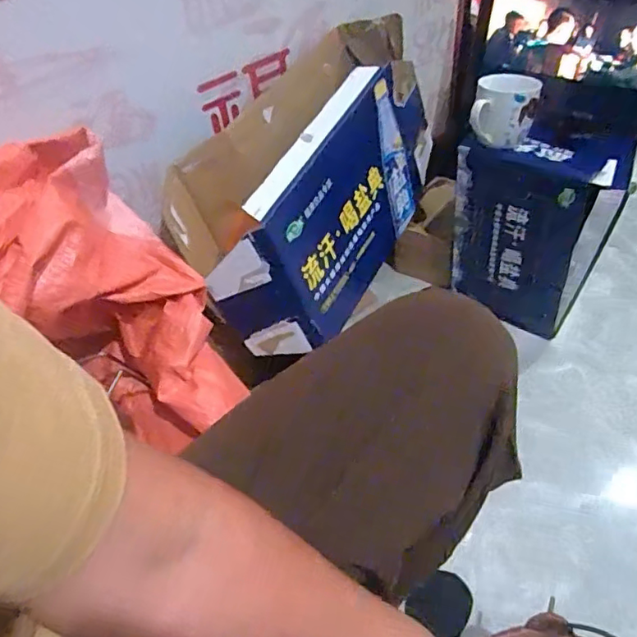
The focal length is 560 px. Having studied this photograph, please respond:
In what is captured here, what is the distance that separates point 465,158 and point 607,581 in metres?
0.604

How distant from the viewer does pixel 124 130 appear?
631 mm

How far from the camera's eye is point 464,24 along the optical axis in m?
0.959

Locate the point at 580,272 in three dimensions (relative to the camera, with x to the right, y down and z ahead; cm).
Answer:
(39.9, -7.0, 83.0)

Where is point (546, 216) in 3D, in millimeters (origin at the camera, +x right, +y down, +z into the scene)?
(333, -150, 799)

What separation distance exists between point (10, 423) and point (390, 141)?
710mm

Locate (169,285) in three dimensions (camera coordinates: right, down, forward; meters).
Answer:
(-0.159, -0.036, 0.599)

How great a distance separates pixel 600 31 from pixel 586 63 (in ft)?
0.142

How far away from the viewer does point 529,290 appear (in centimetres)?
89.6

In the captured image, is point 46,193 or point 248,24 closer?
point 46,193

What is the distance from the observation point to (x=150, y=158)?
660mm

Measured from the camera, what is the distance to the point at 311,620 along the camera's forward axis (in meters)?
0.285

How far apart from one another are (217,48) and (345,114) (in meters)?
0.169

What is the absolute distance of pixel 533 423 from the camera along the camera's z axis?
33.61 inches

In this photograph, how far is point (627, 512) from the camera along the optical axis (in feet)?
2.453

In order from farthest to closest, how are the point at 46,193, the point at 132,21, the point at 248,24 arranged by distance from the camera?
the point at 248,24, the point at 132,21, the point at 46,193

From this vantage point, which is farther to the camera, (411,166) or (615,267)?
(615,267)

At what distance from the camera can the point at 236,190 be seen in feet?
2.244

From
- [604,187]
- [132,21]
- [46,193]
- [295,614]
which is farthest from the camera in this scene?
[604,187]

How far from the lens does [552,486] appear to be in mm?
788

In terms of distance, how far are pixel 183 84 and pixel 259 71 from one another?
11.2 centimetres

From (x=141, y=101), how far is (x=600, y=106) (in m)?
0.663
